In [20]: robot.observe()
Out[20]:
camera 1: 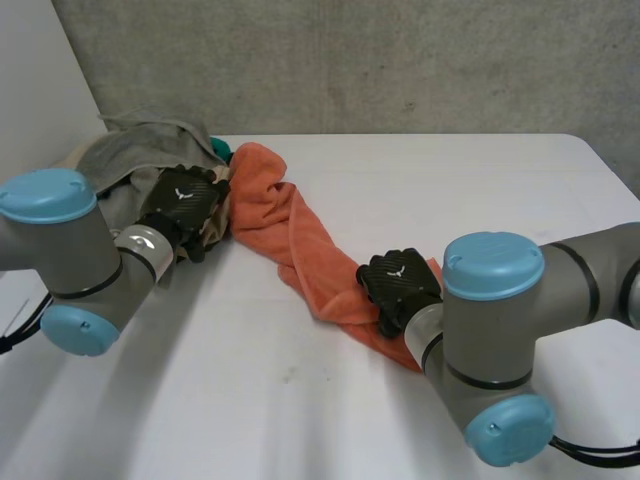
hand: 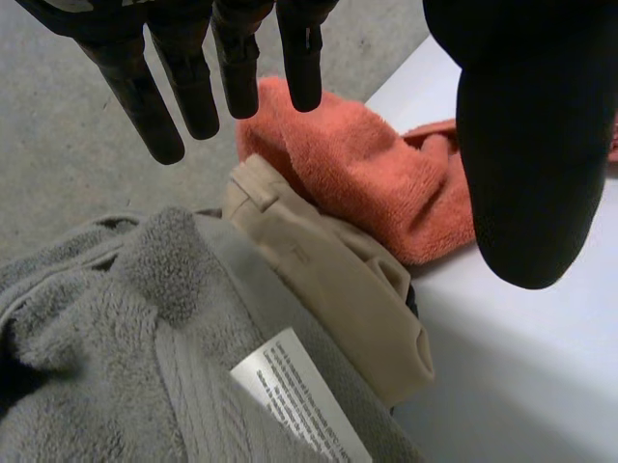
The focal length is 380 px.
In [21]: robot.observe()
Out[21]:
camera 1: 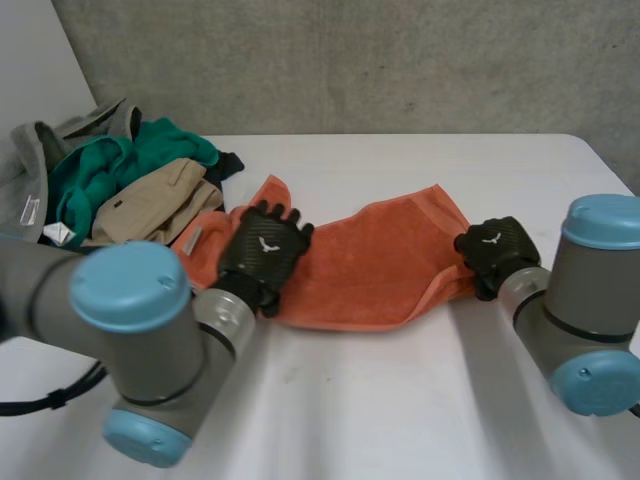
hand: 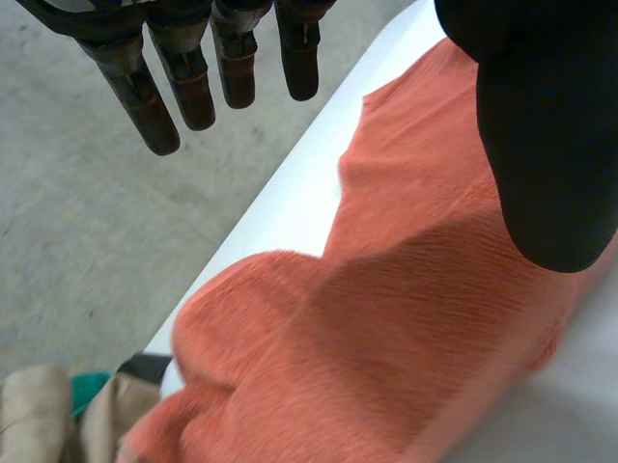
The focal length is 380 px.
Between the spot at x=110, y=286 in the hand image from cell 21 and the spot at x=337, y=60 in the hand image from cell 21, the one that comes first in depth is the spot at x=110, y=286 in the hand image from cell 21.
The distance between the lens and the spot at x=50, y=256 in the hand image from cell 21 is 56 cm.
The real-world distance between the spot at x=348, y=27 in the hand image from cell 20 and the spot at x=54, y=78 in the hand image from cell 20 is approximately 45 cm.
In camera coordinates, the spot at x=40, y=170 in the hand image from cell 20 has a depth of 48 cm.
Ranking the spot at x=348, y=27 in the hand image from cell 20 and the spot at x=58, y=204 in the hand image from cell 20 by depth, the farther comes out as the spot at x=348, y=27 in the hand image from cell 20.
